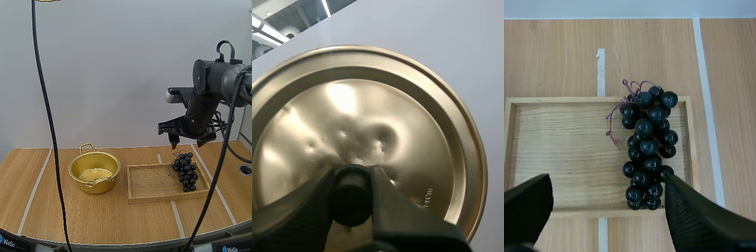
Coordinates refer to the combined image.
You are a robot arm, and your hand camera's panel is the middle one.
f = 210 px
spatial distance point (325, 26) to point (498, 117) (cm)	38.3
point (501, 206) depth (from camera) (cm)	44.4
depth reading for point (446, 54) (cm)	39.2
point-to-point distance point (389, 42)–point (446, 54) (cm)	11.2
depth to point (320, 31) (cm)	39.6
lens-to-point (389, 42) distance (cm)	39.4
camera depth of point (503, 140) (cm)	40.3
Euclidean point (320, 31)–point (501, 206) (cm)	52.7
